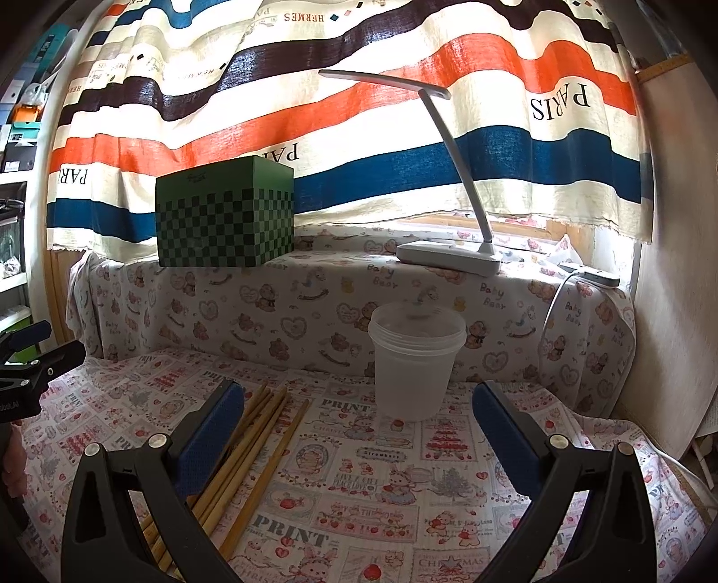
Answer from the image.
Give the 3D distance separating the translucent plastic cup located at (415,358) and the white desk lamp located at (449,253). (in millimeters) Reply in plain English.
The actual distance between the translucent plastic cup located at (415,358) and the white desk lamp located at (449,253) is close to 139mm.
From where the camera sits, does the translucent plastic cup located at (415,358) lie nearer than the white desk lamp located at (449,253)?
Yep.
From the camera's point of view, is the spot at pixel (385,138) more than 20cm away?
Yep.
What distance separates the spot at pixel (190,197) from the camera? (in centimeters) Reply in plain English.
The spot at pixel (190,197) lies at roughly 28cm from the camera.
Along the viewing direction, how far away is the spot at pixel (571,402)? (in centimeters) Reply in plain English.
The range from the camera to the spot at pixel (571,402) is 29cm.
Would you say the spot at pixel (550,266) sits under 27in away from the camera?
Yep.
